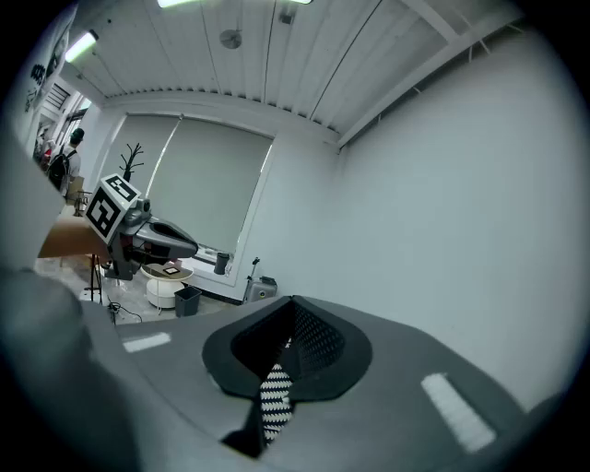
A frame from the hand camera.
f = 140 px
The surface at (399,294) appears at a camera distance of 0.69 m.
From the lens, the surface at (407,207) is about 0.82 m away.
In camera coordinates, the surface at (372,193) has a depth of 1.23 m.
The actual distance between the surface at (336,134) and the surface at (372,193) is close to 1.44 m.
Looking through the camera, the surface at (242,159) is about 2.00 m away.
The camera sees the surface at (336,134) at a depth of 1.97 m.
